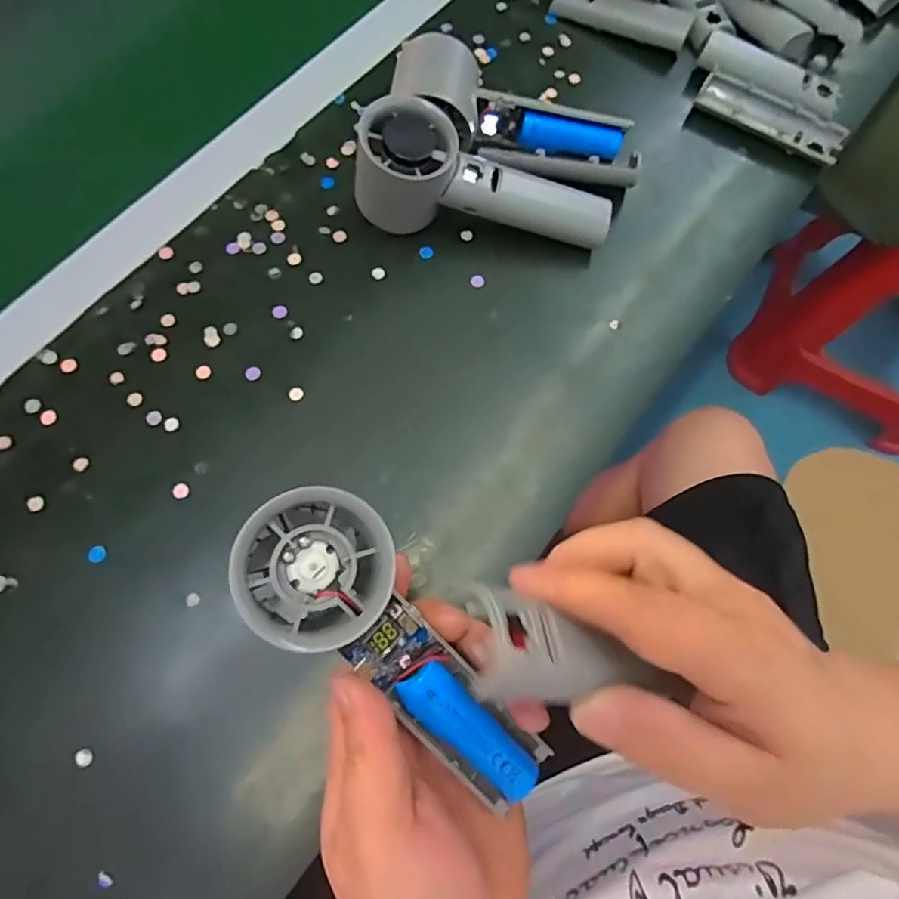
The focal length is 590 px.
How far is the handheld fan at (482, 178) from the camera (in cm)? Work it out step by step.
Edges: (354, 188), (612, 206)
Physical size ≈ 16.1 cm
Size in the image = √((612 − 354)² + (206 − 188)²) = 259 px
Depth = focal length × physical size / size in the image = 590 × 16.1 / 259 = 36.7 cm
